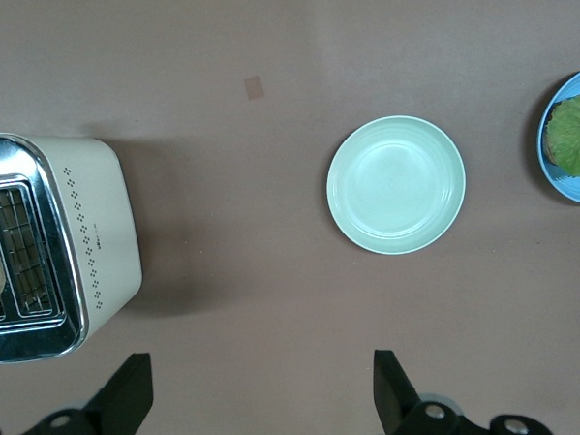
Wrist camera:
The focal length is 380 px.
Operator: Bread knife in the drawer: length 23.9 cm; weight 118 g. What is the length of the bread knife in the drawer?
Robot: The bread knife in the drawer is 23.9 cm long.
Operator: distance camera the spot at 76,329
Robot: Approx. 410 mm.
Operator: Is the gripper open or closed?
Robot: It is open.
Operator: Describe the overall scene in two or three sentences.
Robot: A plain beige-grey surface is seen from above, with a white and chrome toaster at the left and a pale mint-green plate right of centre. At the right edge, a blue plate holding something green and leafy is partly cut off. Two black gripper fingers reach in from the bottom of the view.
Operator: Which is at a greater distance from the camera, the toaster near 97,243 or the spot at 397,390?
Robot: The toaster near 97,243.
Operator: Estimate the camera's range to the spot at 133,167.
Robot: Approx. 554 mm.
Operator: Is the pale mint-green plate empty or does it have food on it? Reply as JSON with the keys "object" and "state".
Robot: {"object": "pale mint-green plate", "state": "empty"}
